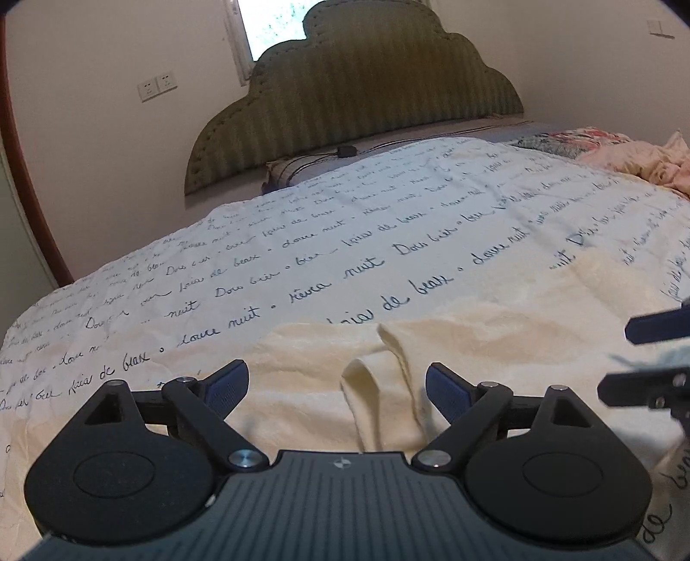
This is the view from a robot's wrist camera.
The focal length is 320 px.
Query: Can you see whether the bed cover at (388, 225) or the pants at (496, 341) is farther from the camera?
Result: bed cover
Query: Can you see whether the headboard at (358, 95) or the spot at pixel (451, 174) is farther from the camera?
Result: headboard at (358, 95)
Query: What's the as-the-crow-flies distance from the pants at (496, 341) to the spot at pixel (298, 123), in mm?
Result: 1353
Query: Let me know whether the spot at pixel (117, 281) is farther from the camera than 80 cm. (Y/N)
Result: N
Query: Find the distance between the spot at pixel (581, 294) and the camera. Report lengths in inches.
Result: 7.9
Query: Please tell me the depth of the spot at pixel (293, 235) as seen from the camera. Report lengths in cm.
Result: 43.5
